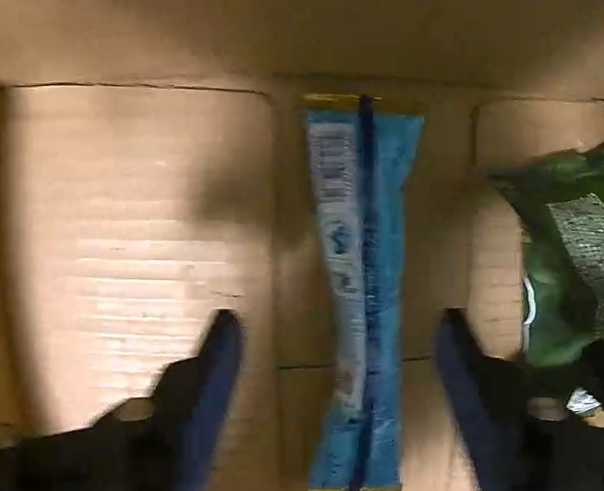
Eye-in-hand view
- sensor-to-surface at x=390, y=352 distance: 6.5 inches
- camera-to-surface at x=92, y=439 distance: 2.8 inches
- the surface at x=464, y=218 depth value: 6.9 inches
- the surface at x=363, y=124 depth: 6.1 inches
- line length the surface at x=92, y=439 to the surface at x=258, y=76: 5.1 inches
